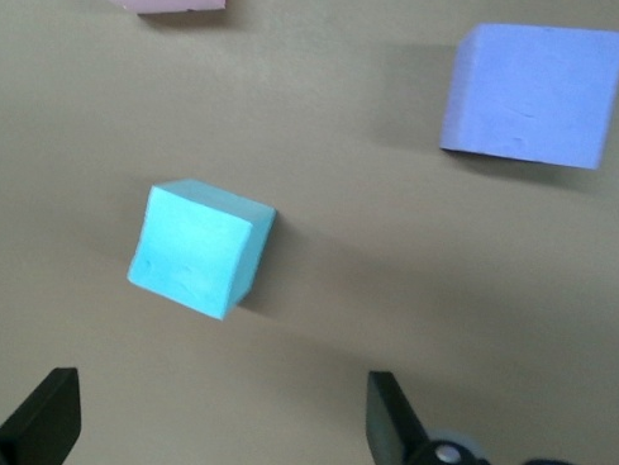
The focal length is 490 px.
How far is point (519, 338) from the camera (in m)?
0.292
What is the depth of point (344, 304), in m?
0.318
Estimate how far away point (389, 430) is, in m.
0.121
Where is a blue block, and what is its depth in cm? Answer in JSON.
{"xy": [533, 88], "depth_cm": 22.5}
